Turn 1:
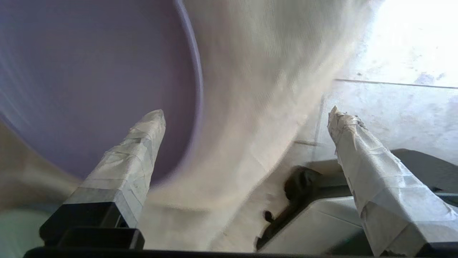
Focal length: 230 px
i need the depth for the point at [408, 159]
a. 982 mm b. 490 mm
b
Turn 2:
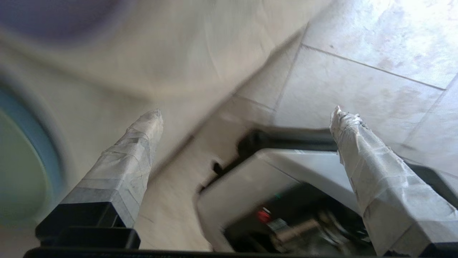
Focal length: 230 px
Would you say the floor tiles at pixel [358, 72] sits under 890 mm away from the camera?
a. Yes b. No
a
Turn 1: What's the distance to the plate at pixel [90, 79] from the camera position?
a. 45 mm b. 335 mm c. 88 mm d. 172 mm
d
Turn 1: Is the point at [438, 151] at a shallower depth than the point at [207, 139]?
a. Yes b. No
b
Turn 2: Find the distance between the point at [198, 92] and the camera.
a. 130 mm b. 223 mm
b
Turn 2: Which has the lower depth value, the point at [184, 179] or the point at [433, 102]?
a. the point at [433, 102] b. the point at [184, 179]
a
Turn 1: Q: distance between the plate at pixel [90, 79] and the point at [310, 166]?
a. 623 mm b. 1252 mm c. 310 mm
a
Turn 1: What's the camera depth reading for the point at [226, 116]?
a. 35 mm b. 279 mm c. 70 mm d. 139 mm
d
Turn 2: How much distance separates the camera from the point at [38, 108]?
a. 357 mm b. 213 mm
b
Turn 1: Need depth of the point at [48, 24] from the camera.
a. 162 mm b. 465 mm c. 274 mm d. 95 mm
a
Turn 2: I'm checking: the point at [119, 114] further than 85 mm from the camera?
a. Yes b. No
a
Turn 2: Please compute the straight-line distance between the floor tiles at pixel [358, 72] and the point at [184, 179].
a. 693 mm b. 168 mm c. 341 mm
a
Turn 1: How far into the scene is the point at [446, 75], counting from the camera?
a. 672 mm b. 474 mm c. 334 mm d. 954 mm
b
